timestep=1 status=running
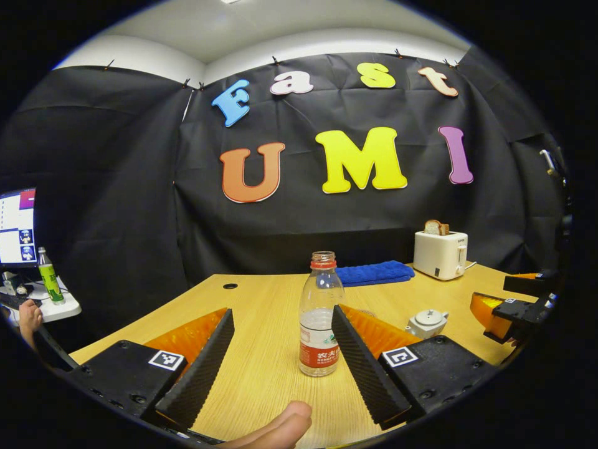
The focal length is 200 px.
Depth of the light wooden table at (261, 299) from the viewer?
486 millimeters

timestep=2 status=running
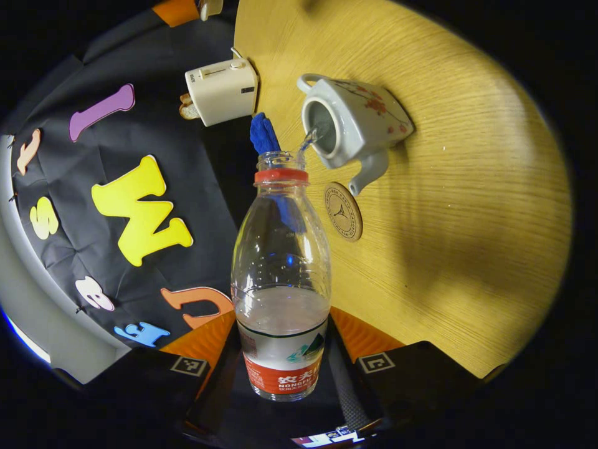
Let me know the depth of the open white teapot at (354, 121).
89 millimeters

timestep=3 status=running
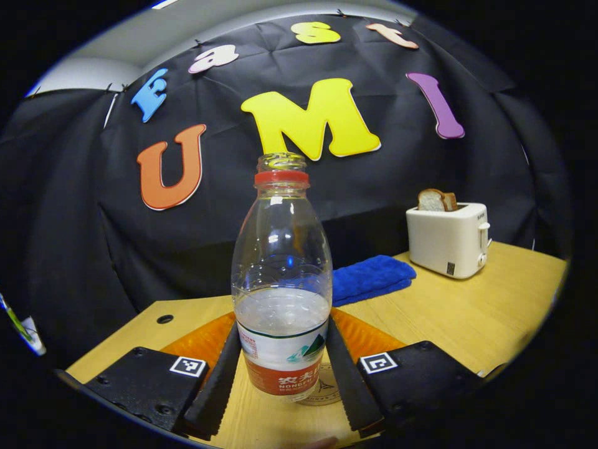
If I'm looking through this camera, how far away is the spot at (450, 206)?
341 millimeters

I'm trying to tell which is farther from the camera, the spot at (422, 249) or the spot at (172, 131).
the spot at (172, 131)

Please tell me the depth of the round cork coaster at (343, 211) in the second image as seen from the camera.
262 millimeters

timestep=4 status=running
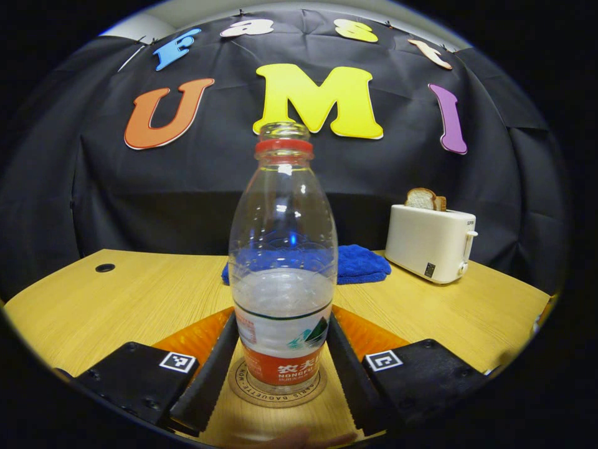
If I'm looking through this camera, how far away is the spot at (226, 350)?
89 millimeters

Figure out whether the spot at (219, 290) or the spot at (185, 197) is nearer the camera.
the spot at (219, 290)

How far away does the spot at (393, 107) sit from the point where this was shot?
414 millimeters

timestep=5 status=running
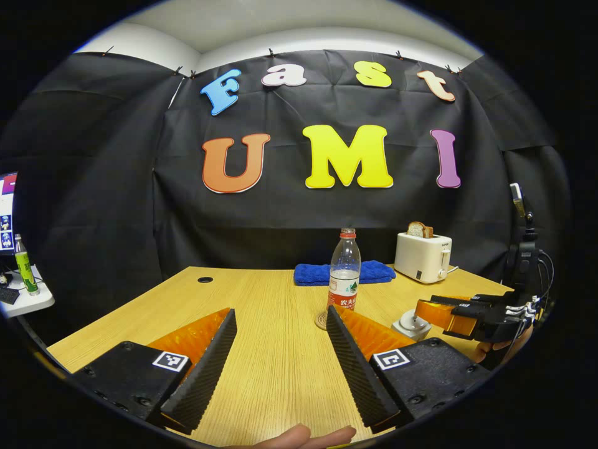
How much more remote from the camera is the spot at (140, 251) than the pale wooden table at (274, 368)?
366 millimeters

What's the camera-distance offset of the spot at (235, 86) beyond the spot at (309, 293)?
194 millimeters

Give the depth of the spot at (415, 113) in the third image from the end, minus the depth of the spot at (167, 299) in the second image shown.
-170 millimeters

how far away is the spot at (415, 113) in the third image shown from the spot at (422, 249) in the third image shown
421 millimeters

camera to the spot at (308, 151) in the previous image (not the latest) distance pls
100 millimeters

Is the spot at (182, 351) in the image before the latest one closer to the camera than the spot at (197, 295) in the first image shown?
yes

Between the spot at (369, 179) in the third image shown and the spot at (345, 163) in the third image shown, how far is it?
76 millimeters

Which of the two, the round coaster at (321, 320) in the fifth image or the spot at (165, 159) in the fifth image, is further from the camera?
the spot at (165, 159) in the fifth image

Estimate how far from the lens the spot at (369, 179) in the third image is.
458 millimeters

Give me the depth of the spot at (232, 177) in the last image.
690 millimeters

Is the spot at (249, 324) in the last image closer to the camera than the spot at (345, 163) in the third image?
yes

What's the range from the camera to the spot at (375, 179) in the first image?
678 millimeters

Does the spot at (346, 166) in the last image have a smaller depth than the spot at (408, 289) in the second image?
no

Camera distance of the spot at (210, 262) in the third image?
487 millimeters

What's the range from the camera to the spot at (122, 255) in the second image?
477 millimeters

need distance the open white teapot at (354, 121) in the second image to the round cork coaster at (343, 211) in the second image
180 millimeters

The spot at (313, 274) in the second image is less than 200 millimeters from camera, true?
yes

